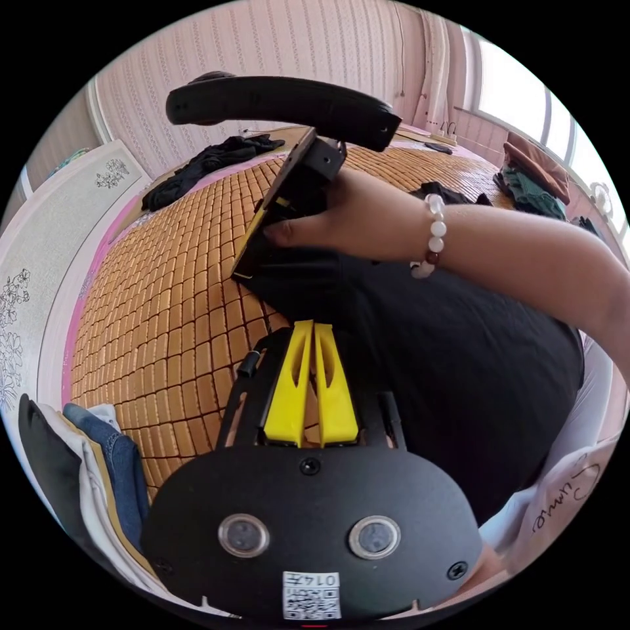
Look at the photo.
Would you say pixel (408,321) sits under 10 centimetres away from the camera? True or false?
False
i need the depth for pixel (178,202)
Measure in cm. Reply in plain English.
In this image, the depth of pixel (178,202) is roughly 47.6 centimetres.
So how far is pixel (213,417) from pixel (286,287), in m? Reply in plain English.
Measured in 3D, the distance from pixel (213,417) to pixel (286,287) is 0.184 metres.
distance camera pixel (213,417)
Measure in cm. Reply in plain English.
Measured from the camera, pixel (213,417) is 17.2 centimetres away.
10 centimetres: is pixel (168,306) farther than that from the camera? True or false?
True
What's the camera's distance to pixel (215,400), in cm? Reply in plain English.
Seen from the camera, pixel (215,400) lies at a depth of 18.1 centimetres.
